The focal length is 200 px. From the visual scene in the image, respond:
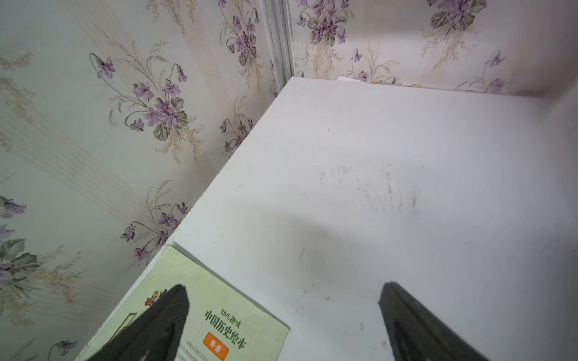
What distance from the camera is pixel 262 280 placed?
0.776ft

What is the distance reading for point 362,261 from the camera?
0.750 ft

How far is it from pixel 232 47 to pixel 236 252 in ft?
1.125

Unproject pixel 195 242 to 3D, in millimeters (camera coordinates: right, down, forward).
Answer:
(-124, 83, 280)

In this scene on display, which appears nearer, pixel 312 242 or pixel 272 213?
pixel 312 242

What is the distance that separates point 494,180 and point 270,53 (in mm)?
463

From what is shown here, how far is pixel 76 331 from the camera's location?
258mm

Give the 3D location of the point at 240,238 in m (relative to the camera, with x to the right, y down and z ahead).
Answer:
(-0.060, 0.075, 0.272)

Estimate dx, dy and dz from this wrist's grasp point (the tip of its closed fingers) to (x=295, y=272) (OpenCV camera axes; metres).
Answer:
(0.012, 0.052, 0.140)

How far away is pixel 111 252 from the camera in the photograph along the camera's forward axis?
0.276 metres

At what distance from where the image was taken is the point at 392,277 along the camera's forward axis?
0.214m

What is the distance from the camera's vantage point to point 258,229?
10.82 inches

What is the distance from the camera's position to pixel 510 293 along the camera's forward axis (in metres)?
0.190

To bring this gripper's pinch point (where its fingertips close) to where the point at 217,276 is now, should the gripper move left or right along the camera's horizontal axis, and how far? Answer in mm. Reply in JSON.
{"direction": "left", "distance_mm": 84}

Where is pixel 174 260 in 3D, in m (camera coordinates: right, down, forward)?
(-0.145, 0.101, 0.264)

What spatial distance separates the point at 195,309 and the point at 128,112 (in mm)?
240

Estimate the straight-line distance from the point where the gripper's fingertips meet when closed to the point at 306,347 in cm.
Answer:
14.2

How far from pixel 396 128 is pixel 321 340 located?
30.6 centimetres

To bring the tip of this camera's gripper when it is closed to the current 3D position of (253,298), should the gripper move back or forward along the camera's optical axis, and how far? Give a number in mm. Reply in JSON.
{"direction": "forward", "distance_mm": 132}

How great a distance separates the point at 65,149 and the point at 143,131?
81mm

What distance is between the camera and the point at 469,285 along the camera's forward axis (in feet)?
0.654

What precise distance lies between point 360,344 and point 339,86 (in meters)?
0.420

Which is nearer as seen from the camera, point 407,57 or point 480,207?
point 480,207

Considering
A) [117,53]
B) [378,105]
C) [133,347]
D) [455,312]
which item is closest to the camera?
[133,347]

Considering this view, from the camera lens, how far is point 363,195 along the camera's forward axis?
277 mm

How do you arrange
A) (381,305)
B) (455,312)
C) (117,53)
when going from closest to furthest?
1. (381,305)
2. (455,312)
3. (117,53)

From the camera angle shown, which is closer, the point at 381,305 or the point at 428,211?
the point at 381,305
